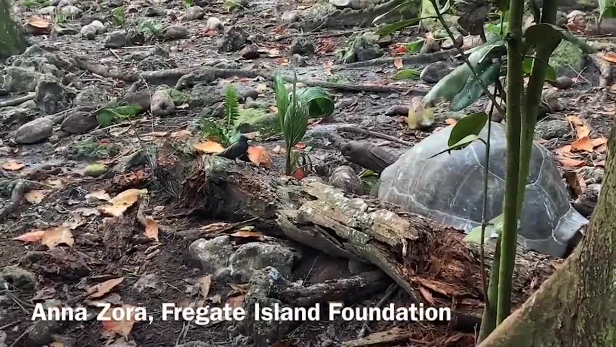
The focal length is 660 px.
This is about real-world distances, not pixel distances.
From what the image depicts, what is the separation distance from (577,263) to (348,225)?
1132 millimetres

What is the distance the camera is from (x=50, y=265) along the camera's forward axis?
103 inches

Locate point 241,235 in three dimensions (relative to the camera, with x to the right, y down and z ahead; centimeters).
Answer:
(-27, 25, 267)

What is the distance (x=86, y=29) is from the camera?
7512 millimetres

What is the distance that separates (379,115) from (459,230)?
2.35 metres

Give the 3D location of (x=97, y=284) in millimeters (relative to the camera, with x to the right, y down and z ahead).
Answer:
(-806, 423, 2533)

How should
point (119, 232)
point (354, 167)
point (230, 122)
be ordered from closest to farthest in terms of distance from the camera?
point (119, 232)
point (354, 167)
point (230, 122)

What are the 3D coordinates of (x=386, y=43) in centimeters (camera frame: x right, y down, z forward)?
(73, -122, 621)

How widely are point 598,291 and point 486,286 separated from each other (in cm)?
40

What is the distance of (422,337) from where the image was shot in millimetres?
1977

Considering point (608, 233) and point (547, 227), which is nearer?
point (608, 233)

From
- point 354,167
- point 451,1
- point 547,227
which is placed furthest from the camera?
point 354,167

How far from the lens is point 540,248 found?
95.4 inches

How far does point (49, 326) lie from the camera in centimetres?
225

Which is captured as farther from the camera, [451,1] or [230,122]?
[230,122]

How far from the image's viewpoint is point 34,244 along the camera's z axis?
113 inches

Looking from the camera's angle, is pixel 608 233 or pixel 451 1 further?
pixel 451 1

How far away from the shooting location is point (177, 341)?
7.18 feet

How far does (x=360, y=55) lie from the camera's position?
5797 mm

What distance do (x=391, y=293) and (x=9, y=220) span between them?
1.94 m

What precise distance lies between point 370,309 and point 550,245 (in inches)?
29.7

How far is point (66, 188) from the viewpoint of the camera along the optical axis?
3.50m

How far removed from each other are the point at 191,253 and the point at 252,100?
7.80 feet
